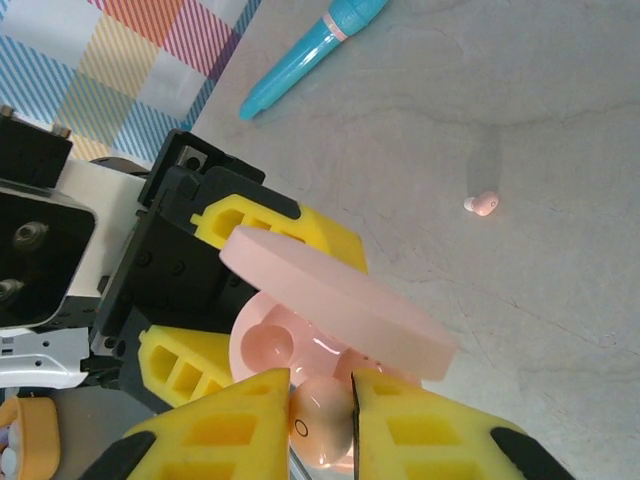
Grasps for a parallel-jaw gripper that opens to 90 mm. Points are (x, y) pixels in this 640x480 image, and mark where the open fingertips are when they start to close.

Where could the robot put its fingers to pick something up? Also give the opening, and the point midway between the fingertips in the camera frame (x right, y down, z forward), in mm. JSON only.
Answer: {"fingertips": [[477, 185], [489, 228]], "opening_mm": 39, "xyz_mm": [142, -30, 332]}

